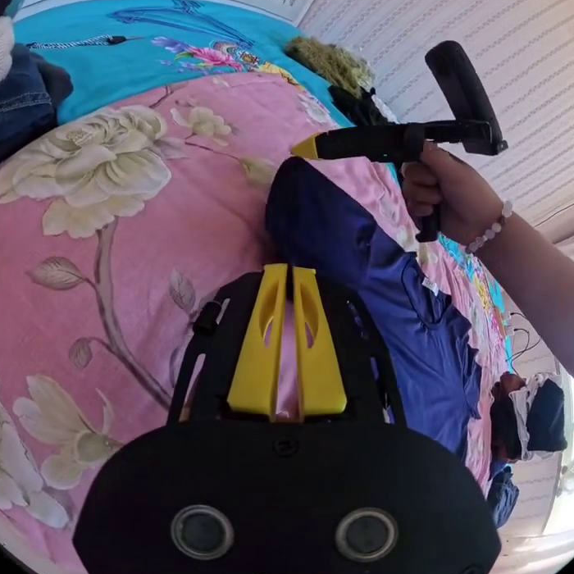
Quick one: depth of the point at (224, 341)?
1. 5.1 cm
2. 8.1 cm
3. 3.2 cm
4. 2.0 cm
2.

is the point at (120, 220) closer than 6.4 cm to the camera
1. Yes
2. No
2.

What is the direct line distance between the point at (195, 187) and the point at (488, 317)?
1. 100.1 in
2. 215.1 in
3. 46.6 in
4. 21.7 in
3.

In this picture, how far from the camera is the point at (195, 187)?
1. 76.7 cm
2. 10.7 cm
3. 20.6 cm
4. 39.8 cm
3.

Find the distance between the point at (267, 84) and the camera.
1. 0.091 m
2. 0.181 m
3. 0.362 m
3.

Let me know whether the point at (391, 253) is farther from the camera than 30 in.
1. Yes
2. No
2.

